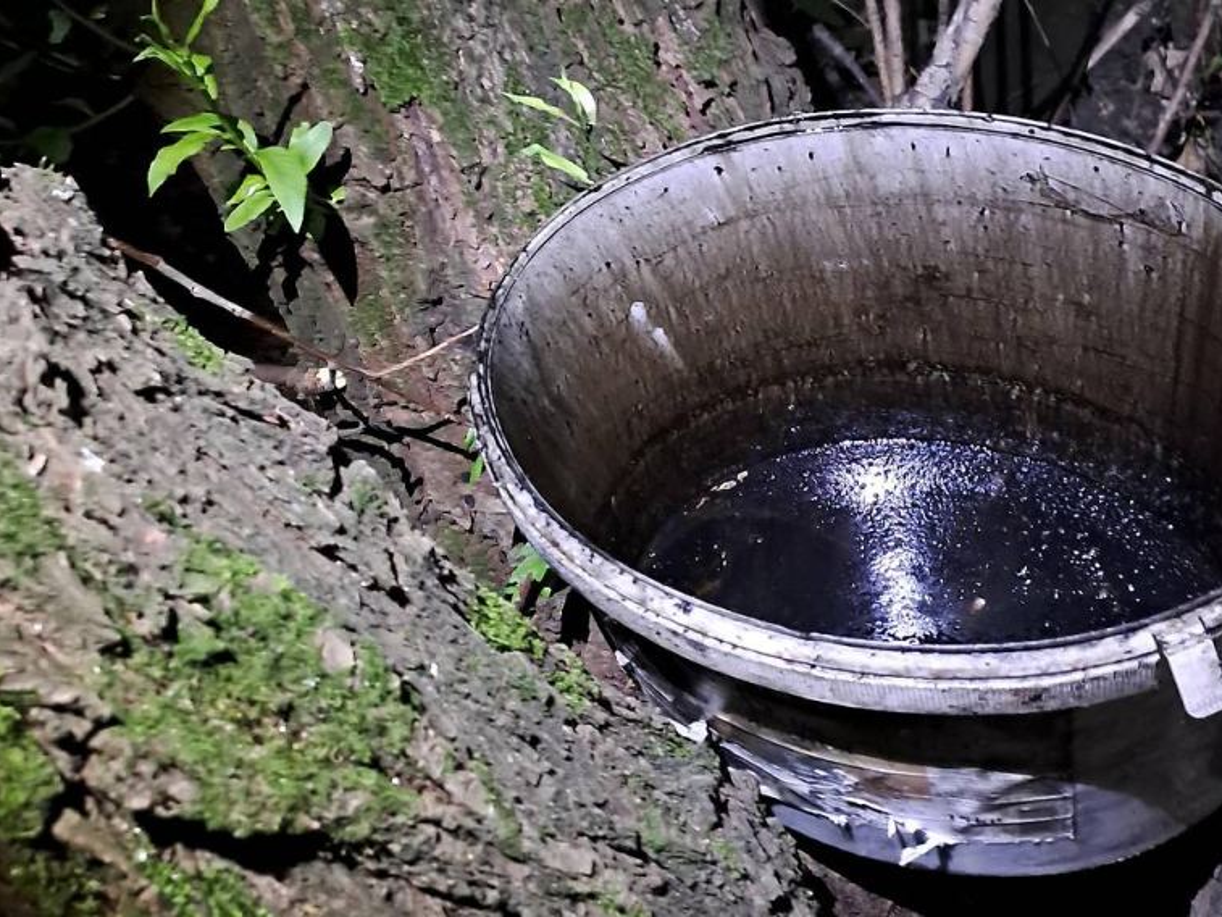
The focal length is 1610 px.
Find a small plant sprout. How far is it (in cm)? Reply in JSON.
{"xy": [554, 112], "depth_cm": 64.5}
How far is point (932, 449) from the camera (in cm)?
74.0
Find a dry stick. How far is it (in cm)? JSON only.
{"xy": [286, 334], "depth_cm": 62.6}
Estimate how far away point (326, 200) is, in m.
0.62
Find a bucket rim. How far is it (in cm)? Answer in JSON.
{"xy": [940, 664], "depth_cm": 44.3}
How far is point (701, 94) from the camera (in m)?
0.69
